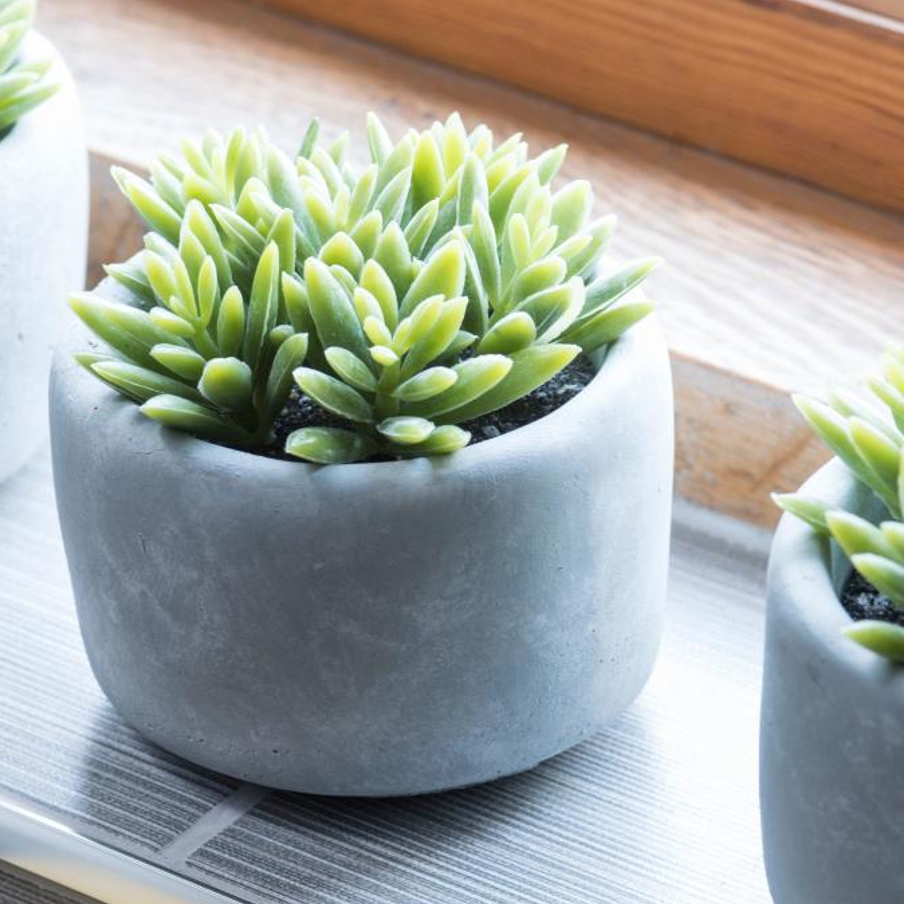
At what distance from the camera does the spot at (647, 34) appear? Roughly 0.616 meters
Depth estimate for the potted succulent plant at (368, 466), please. Roughly 0.450 meters
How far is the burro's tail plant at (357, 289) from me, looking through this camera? Roughly 0.449 meters
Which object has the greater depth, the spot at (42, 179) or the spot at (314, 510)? The spot at (42, 179)
